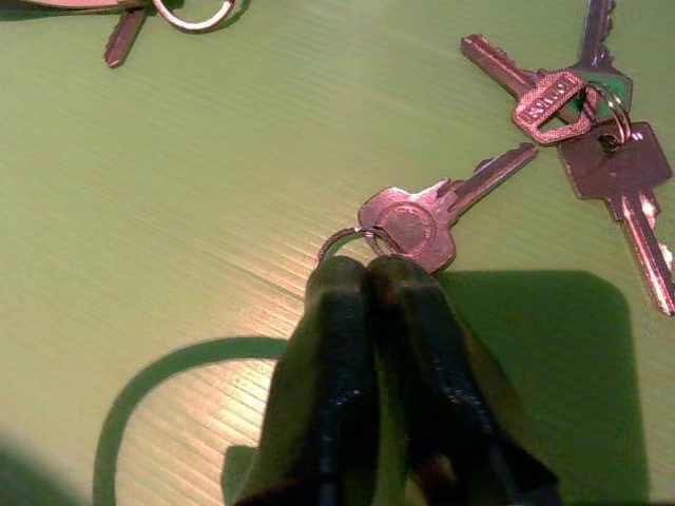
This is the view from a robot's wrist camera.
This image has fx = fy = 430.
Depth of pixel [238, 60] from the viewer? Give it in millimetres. About 141 mm
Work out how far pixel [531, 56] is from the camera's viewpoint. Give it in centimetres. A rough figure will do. About 13 cm
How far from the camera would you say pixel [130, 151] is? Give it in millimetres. About 136 mm
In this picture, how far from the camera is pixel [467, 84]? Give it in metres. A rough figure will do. About 0.13 m
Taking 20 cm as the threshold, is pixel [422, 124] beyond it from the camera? Nope
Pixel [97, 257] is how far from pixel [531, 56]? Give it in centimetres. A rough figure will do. About 14 cm
